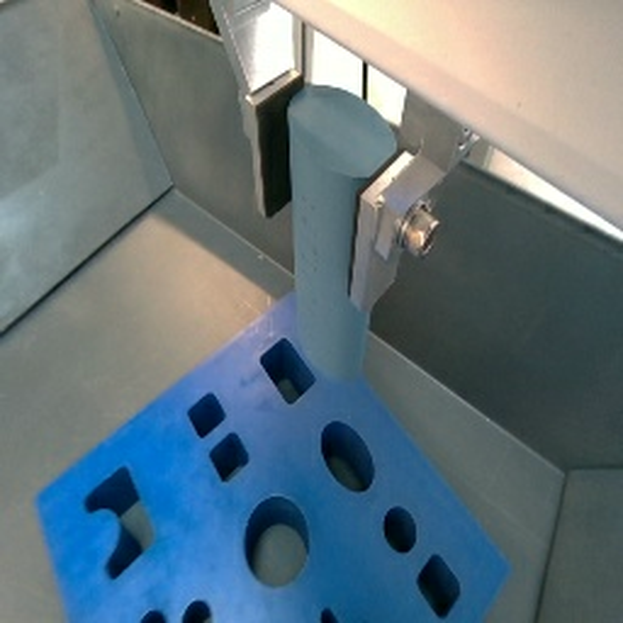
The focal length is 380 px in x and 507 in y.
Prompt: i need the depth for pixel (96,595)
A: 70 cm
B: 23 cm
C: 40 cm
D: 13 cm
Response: B: 23 cm

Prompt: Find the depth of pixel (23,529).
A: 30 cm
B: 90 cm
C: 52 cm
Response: A: 30 cm

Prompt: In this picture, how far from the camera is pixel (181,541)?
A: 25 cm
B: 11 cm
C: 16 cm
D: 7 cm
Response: A: 25 cm

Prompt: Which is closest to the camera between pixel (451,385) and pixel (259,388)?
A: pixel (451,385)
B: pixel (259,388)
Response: B: pixel (259,388)

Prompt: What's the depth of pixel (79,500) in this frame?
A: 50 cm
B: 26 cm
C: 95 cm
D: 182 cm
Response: B: 26 cm

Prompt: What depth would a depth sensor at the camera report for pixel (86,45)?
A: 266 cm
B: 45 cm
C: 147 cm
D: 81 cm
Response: B: 45 cm

